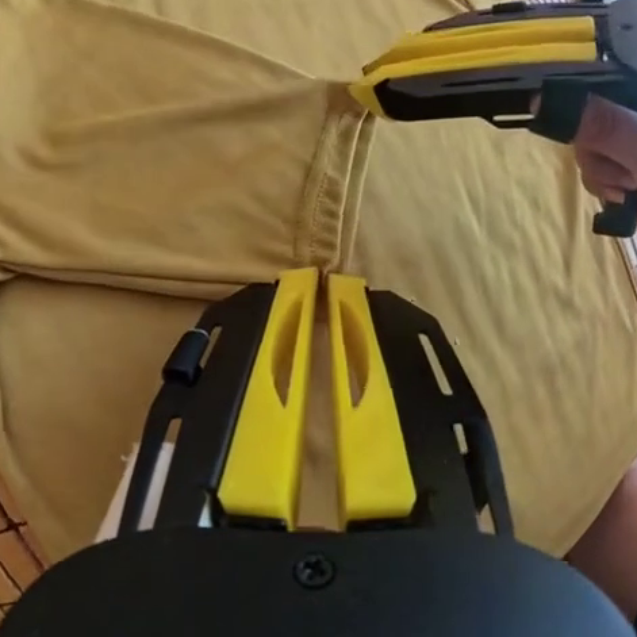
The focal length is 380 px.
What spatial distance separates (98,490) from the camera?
0.149 meters

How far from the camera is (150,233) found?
0.162m

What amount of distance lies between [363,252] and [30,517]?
0.701 ft

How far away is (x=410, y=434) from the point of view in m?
0.075

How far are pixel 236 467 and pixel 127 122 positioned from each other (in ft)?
0.568

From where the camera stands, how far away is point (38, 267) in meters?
0.144

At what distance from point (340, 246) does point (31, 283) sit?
150 mm

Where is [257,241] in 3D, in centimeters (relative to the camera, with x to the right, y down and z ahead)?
(-2.9, -3.6, 17.8)

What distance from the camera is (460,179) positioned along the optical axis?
219 mm

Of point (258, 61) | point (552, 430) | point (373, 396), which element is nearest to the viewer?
point (373, 396)

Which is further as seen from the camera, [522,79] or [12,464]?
[12,464]

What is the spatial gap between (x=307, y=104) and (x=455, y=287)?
135mm

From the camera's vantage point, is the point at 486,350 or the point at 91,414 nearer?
the point at 91,414

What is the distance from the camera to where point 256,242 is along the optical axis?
0.177 metres

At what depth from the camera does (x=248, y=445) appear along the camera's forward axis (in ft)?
0.241

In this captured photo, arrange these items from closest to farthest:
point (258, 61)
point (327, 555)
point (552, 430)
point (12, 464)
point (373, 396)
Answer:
point (327, 555)
point (373, 396)
point (12, 464)
point (258, 61)
point (552, 430)

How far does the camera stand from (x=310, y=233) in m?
0.184

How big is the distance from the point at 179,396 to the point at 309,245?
0.119 metres

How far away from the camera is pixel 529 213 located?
237 millimetres

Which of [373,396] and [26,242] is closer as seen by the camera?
[373,396]

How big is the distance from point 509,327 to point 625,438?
7.69 inches

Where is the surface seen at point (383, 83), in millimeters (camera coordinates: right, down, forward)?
(24, -87, 123)

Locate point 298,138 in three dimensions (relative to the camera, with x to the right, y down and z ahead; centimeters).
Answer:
(-1.1, -9.5, 18.7)
